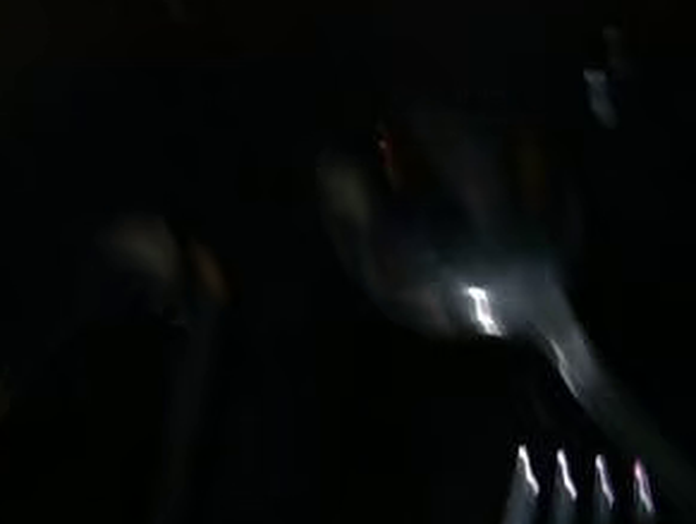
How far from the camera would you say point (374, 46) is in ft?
0.695

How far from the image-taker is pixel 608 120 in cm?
18.9

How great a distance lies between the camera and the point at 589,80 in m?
0.195

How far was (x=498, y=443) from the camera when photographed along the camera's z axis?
0.547 feet

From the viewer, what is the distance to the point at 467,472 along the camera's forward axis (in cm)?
16.5

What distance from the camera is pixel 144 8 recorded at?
0.761ft

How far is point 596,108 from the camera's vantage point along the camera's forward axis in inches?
7.54
